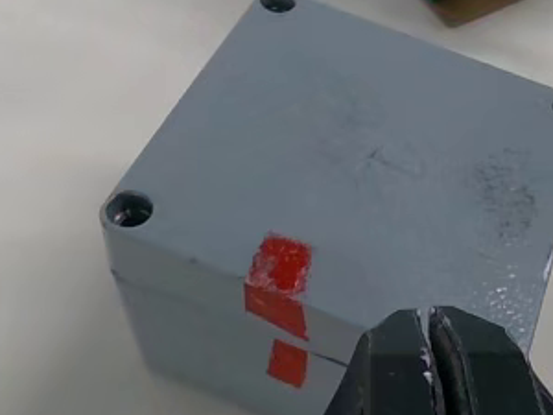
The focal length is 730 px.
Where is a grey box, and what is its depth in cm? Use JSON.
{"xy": [345, 174], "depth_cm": 13.2}
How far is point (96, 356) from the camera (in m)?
0.162
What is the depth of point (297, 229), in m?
0.124
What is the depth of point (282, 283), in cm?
11.8
